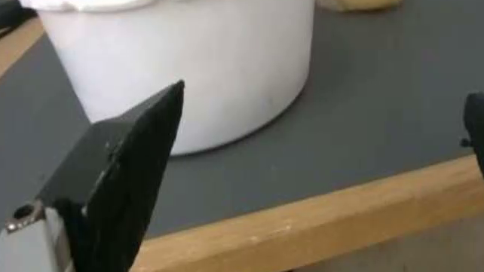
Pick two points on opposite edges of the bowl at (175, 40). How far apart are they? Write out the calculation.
Physical span ≈ 18.2 cm
Edges: (65, 71), (314, 3)
Span in pixels = sqrt((314 - 65)^2 + (71 - 3)^2) = 258 px
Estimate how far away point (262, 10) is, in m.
0.24
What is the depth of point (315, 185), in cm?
23.3
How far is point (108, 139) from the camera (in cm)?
9.5
